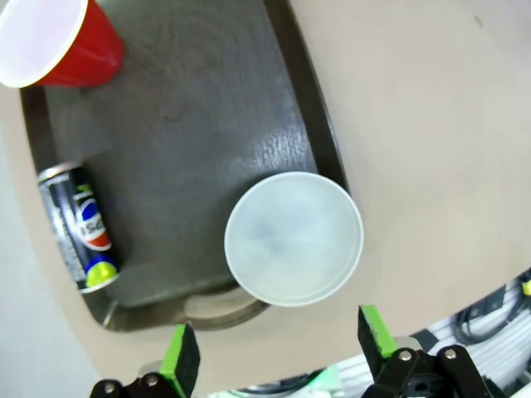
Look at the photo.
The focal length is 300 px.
Q: Would taping a card over the left half of the image leave the cup mostly uncovered?
A: No
Q: If the cup were pushed directly away from the centre of the photo, which way would it move in the image, right or left?
A: Left
